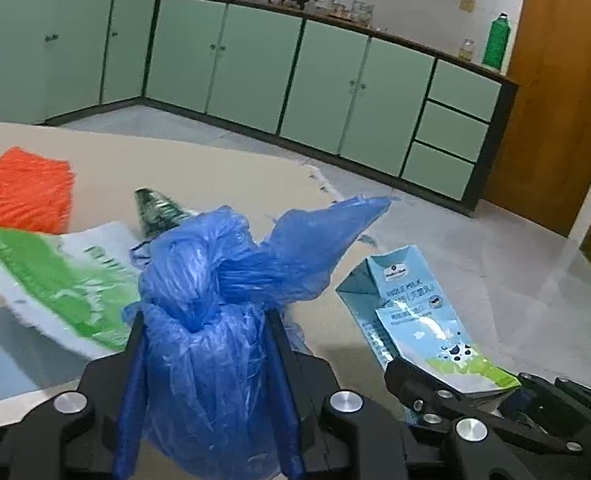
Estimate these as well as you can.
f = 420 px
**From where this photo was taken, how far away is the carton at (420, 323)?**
9.0 inches

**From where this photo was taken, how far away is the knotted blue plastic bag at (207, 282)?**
4.4 inches

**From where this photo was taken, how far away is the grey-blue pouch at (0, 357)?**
5.5 inches

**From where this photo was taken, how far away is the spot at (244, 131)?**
93.5 inches

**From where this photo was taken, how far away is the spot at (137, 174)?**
16.3 inches

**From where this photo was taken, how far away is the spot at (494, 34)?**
76.3 inches

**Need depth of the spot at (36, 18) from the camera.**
54.4 inches

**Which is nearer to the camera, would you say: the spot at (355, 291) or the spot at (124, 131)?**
the spot at (355, 291)

